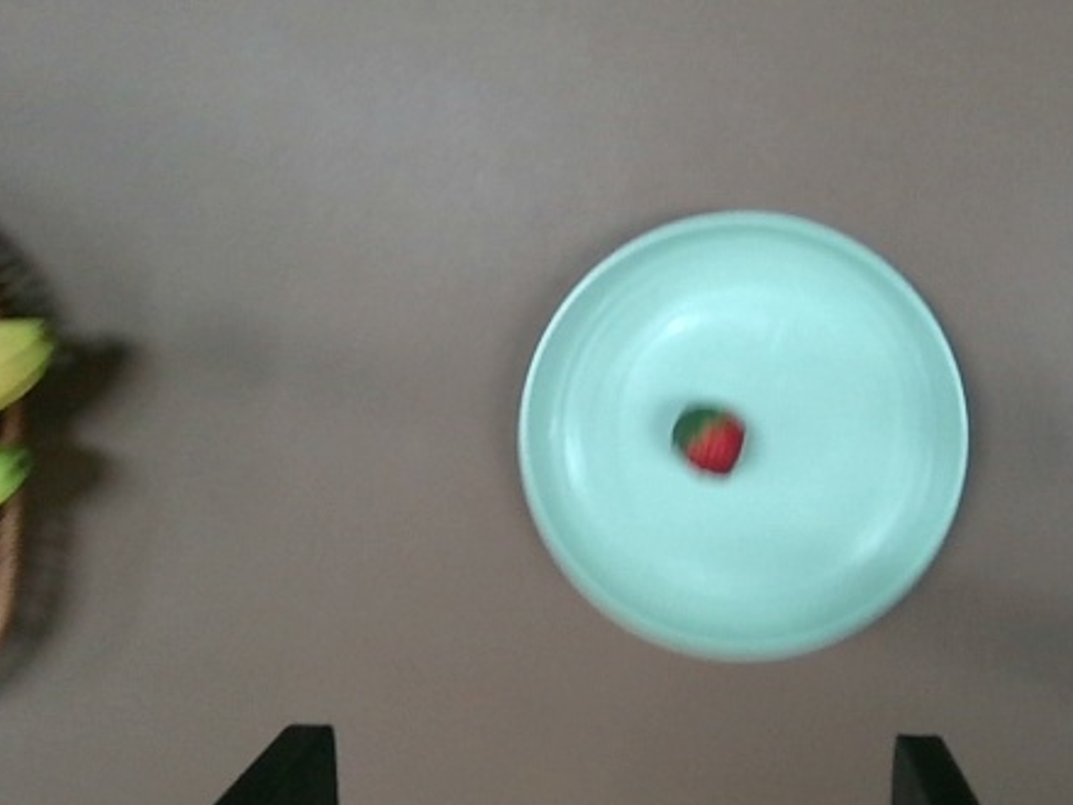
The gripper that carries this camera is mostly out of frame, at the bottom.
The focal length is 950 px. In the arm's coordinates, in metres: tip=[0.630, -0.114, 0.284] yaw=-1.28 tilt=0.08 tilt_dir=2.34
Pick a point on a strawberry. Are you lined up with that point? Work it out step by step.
Strawberry: pixel (708, 432)
Where the gripper would land: (699, 485)
Gap right in the picture ≈ 0.005 m
Gap up in the picture ≈ 0.027 m
Picture right, in the arm's axes = (cos(yaw), sin(yaw)) = (cos(-1.28), sin(-1.28)) = (0.287, -0.958)
Picture up, in the arm's axes = (-sin(yaw), cos(yaw)) = (0.958, 0.287)
Move = gap right × picture right + gap up × picture up = 0.005 × (0.287, -0.958) + 0.027 × (0.958, 0.287) = (0.027, 0.003) m
New position = tip + move = (0.630, -0.114) + (0.027, 0.003) = (0.657, -0.111) m
Distance to move = √(0.027² + 0.003²) = 0.027 m
Lined up (within 0.02 m)? 0.027 ≥ 0.02, so no
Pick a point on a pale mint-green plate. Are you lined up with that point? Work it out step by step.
Pale mint-green plate: pixel (762, 315)
Where the gripper would land: (699, 485)
Gap right in the picture ≈ 0.030 m
Gap up in the picture ≈ 0.079 m
Picture right, in the arm's axes = (cos(yaw), sin(yaw)) = (cos(-1.28), sin(-1.28)) = (0.287, -0.958)
Picture up, in the arm's axes = (-sin(yaw), cos(yaw)) = (0.958, 0.287)
Move = gap right × picture right + gap up × picture up = 0.030 × (0.287, -0.958) + 0.079 × (0.958, 0.287) = (0.084, -0.006) m
New position = tip + move = (0.630, -0.114) + (0.084, -0.006) = (0.714, -0.120) m
Distance to move = √(0.084² + (-0.006)²) = 0.084 m
Lined up (within 0.02 m)? 0.084 ≥ 0.02, so no
